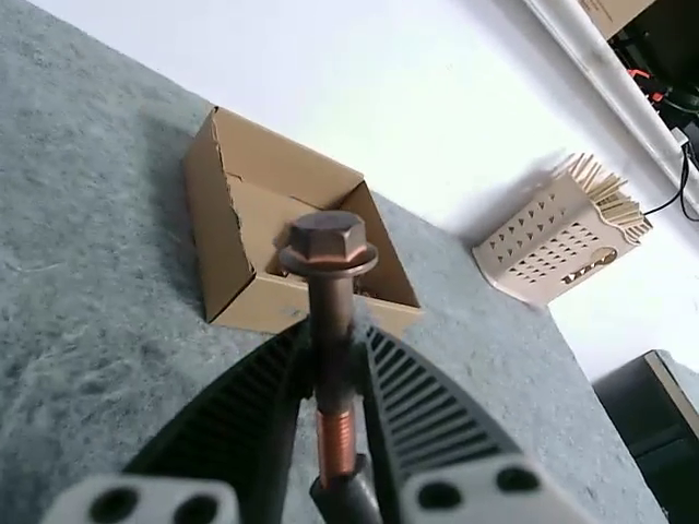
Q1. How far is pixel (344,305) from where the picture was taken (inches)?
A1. About 5 in from the camera.

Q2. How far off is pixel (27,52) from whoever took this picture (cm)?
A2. Somewhere near 32 cm.

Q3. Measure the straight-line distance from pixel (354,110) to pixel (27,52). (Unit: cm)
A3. The distance is about 28 cm.

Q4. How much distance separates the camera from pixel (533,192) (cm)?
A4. Close to 67 cm.

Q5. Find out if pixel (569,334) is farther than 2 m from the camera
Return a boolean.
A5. False

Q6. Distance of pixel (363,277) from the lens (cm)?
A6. Depth: 42 cm.

